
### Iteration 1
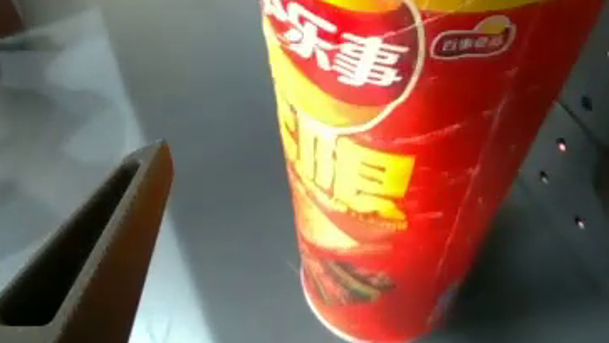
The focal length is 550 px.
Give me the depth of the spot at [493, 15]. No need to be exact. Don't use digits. seventy-seven millimetres
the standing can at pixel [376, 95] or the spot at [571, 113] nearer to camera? the standing can at pixel [376, 95]

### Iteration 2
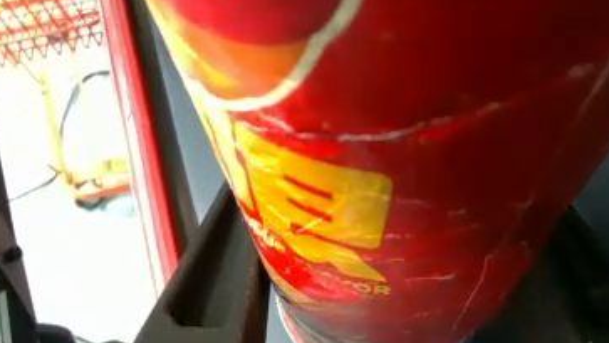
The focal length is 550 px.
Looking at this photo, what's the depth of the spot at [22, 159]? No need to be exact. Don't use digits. one thousand two hundred eighty-four millimetres
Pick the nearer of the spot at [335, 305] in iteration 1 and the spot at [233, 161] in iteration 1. the spot at [335, 305] in iteration 1
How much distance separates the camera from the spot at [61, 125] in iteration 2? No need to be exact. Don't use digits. one thousand three hundred six millimetres
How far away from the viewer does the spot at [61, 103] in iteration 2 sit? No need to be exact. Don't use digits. one thousand three hundred thirty-four millimetres
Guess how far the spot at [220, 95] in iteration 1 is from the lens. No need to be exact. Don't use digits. three hundred nine millimetres
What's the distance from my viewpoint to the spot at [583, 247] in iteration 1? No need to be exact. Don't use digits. two hundred thirty-two millimetres
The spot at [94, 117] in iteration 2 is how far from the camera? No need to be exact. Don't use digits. one thousand three hundred seven millimetres
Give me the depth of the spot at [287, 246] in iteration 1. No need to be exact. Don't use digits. two hundred fifty-three millimetres
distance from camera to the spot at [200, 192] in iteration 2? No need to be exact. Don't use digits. two hundred twenty-three millimetres
